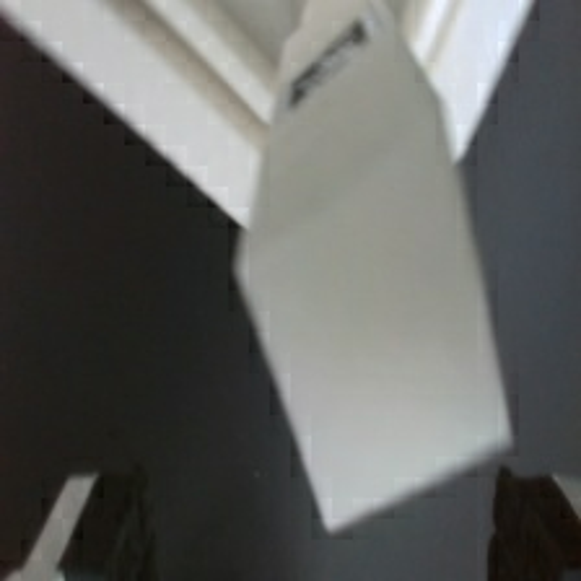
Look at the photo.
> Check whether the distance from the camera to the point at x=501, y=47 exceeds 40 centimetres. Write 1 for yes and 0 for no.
0
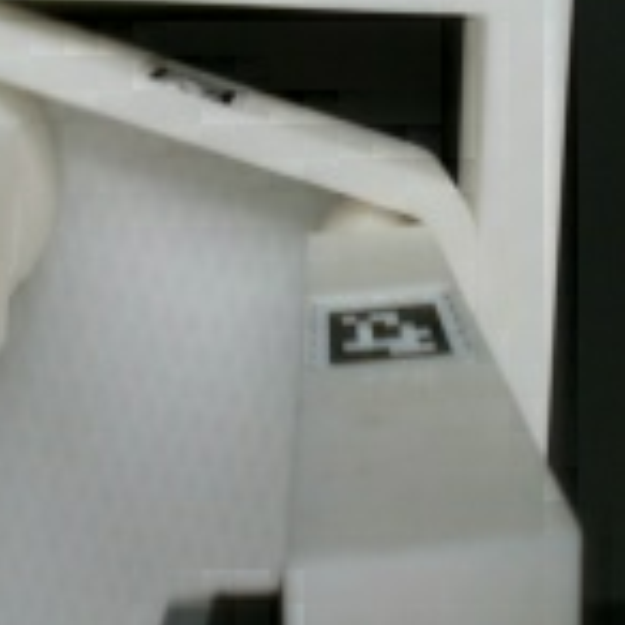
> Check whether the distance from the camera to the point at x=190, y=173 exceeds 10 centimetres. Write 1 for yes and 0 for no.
1
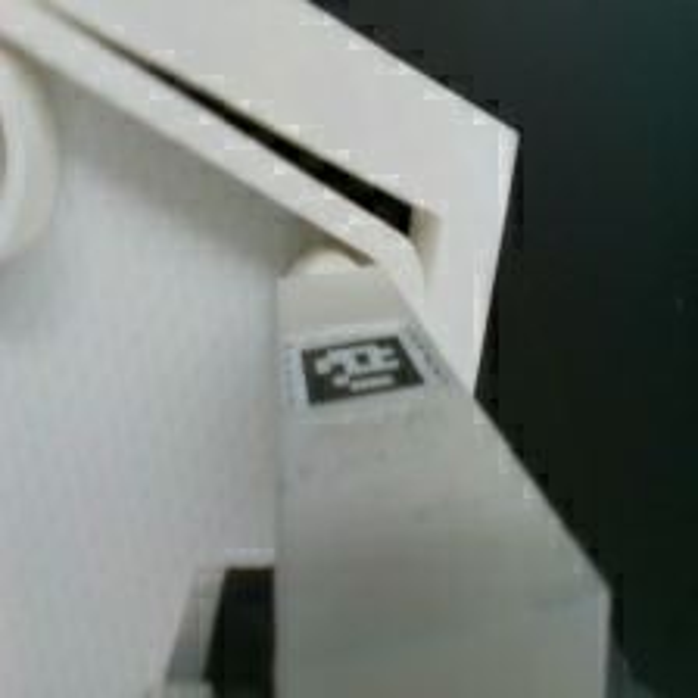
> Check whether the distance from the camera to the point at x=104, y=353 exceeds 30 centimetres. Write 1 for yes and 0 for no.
0
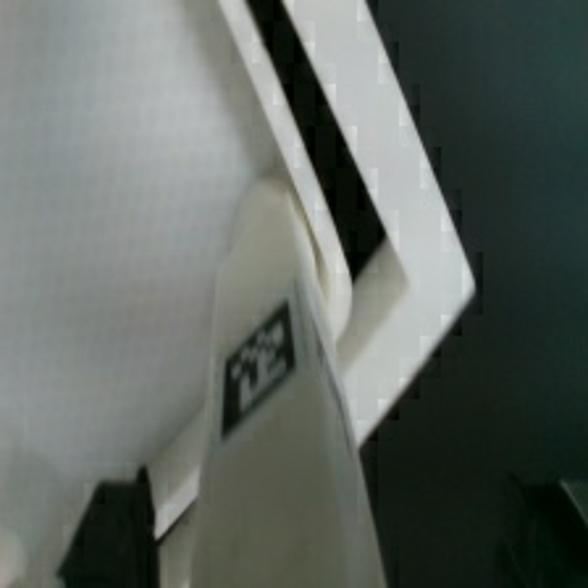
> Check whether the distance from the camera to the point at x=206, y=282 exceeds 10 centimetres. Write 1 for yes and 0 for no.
1
